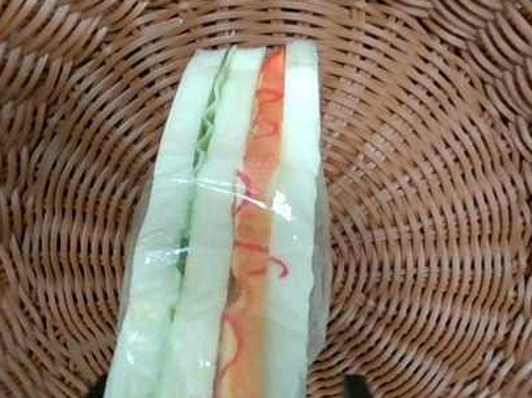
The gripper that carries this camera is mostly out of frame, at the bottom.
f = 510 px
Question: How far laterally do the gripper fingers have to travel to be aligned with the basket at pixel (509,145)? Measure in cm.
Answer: Right by 10.8 centimeters.

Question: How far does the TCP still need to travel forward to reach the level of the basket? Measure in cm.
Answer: 5.7 centimeters.

